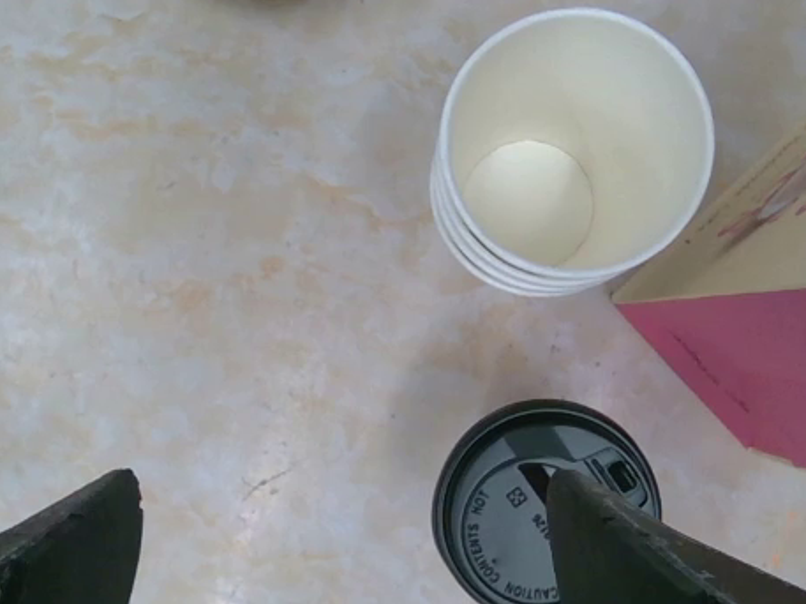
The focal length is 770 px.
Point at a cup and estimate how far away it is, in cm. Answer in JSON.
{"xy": [574, 142], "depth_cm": 33.9}
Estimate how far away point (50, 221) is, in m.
0.43
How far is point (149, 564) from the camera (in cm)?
43.0
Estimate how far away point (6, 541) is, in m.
0.10
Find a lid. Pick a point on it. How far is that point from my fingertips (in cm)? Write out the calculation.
Where the fingertips would meet: at (343, 481), depth ≈ 14.9 cm
Lid: at (542, 437), depth ≈ 29.5 cm
Ahead = object depth - fingertip depth = 29.5 - 14.9 = 14.6 cm
Right of the fingertips ≈ 7.3 cm
Down from the fingertips ≈ 0.3 cm
Distance = sqrt(ahead^2 + right^2 + down^2) = sqrt(14.6^2 + 7.3^2 + 0.3^2) = 16.3 cm
